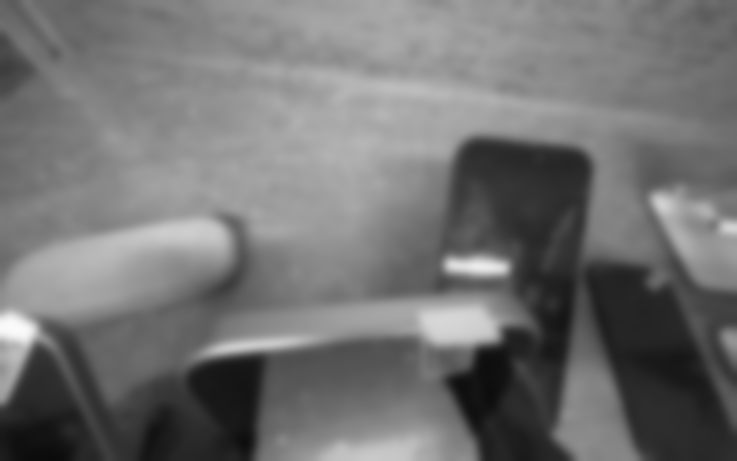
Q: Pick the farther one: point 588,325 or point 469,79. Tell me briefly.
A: Point 469,79.
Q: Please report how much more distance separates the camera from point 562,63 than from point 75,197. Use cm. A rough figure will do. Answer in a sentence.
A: It's 9 centimetres deeper.
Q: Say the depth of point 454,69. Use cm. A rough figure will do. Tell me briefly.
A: Close to 38 centimetres.
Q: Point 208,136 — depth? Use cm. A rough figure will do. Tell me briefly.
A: Somewhere near 32 centimetres.
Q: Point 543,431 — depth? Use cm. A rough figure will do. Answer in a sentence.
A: I'd estimate 6 centimetres.
